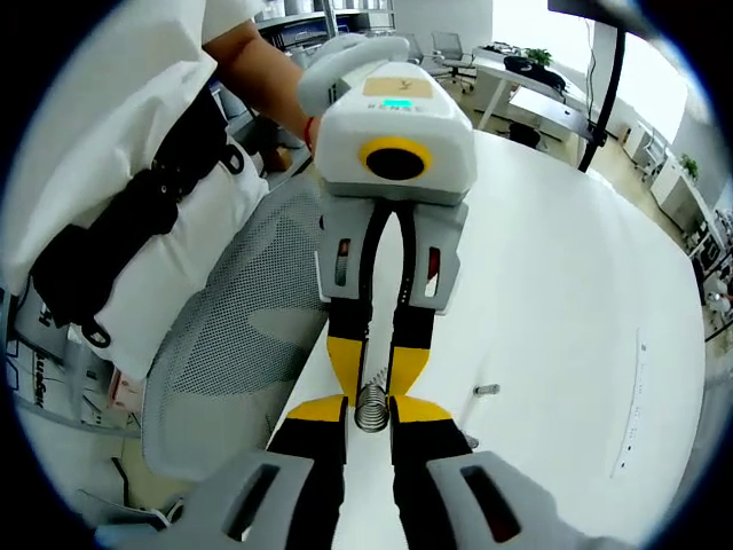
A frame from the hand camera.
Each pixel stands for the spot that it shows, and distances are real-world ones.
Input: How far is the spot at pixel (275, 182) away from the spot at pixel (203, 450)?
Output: 1.596 m
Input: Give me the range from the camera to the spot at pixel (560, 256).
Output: 0.330 m
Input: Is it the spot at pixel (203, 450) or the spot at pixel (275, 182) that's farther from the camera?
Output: The spot at pixel (275, 182)
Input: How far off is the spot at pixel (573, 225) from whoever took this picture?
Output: 0.356 m
